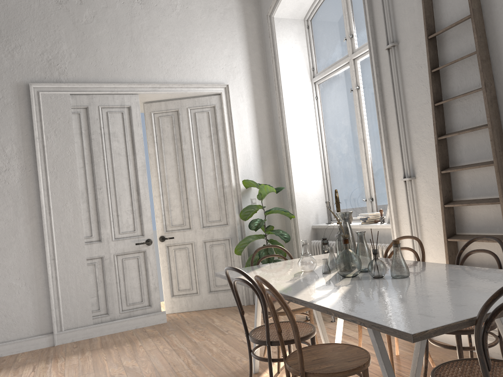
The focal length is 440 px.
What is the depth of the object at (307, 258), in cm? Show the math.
Endpoints: (307, 240), (302, 270)
True span ≈ 21.8 cm
Apparent span = √((307 − 302)² + (270 − 240)²) = 30 px
Depth = focal length × true span / apparent span = 440 × 21.8 / 30 = 319.7 cm
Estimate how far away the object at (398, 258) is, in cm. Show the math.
Endpoints: (398, 240), (398, 278)
True span ≈ 21.7 cm
Apparent span = 278 − 240 = 38 px
Depth = focal length × true span / apparent span = 440 × 21.7 / 38 = 251.3 cm
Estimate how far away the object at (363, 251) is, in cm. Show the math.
Endpoints: (357, 231), (367, 271)
True span ≈ 26.4 cm
Apparent span = √((367 − 357)² + (271 − 231)²) = 41 px
Depth = focal length × true span / apparent span = 440 × 26.4 / 41 = 283.3 cm
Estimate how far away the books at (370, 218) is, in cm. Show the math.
Endpoints: (359, 218), (380, 218)
True span ≈ 22.4 cm
Apparent span = 380 − 359 = 21 px
Depth = focal length × true span / apparent span = 440 × 22.4 / 21 = 469.3 cm
